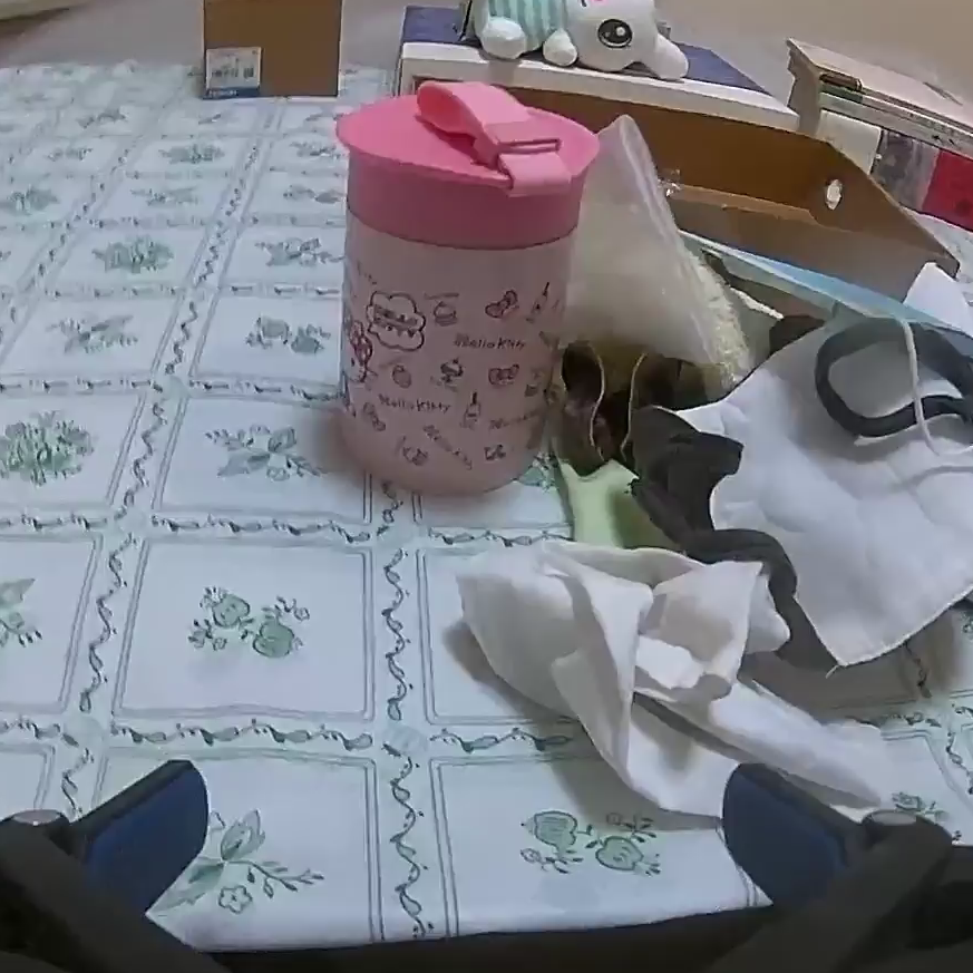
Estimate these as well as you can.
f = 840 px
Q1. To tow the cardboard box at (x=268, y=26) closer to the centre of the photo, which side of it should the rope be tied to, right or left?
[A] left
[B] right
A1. B

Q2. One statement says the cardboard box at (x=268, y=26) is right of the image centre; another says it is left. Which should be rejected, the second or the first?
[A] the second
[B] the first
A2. B

